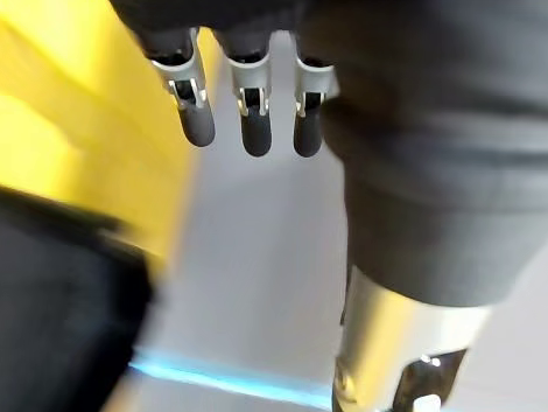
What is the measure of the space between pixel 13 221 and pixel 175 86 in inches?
2.81

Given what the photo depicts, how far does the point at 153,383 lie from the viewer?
0.535 m

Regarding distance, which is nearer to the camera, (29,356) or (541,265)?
(29,356)

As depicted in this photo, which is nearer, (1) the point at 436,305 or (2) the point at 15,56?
(1) the point at 436,305

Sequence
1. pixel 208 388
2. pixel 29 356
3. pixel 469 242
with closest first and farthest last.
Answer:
pixel 469 242 < pixel 29 356 < pixel 208 388

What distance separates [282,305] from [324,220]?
0.157 metres

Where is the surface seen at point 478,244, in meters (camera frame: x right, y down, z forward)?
(0.038, 0.007, 0.062)

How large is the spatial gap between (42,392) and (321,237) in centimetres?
46.5

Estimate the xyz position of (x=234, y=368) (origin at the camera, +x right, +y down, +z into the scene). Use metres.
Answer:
(-0.061, 0.255, 0.540)

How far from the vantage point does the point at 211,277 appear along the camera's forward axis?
0.566 m

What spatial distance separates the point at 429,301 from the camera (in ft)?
0.254

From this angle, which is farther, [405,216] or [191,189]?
[191,189]

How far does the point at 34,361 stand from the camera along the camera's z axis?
0.142m

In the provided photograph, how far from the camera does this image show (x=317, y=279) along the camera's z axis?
56.7cm

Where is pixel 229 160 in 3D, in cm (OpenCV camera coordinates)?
(-7.3, -7.5, 60.3)

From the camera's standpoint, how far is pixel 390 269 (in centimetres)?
7.7

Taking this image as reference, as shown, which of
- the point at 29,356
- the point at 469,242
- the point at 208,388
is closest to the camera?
the point at 469,242

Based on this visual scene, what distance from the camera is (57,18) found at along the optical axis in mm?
164

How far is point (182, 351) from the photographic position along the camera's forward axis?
54.4 cm

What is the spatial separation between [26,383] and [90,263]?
0.051m

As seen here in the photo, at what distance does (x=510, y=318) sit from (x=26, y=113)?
661mm

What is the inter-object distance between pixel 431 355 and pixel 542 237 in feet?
0.142

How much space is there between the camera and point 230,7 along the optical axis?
3.21 inches
